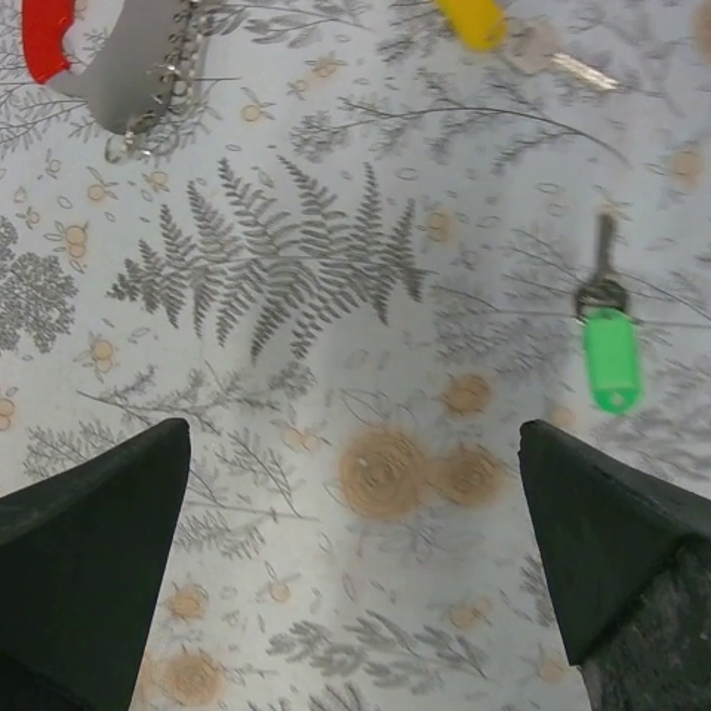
If you index the photo as a matrix with rows counted from the top, does the green-tagged key near <612, 356> sit in a later row than the yellow-capped key near <477, 21>?
[A] no
[B] yes
[B] yes

If a push sent the yellow-capped key near <477, 21> sliding toward the green-tagged key near <612, 356>, which direction would it head from the camera's viewpoint, right or left?
[A] right
[B] left
[A] right

Turn this photo 90° to the right: does the yellow-capped key near <477, 21> end up below or above the green-tagged key near <612, 356>?
[A] below
[B] above
[B] above

If you read the image row by row starting at the top edge, which of the green-tagged key near <612, 356> or the yellow-capped key near <477, 21> comes up first?
[A] the green-tagged key
[B] the yellow-capped key
[B] the yellow-capped key

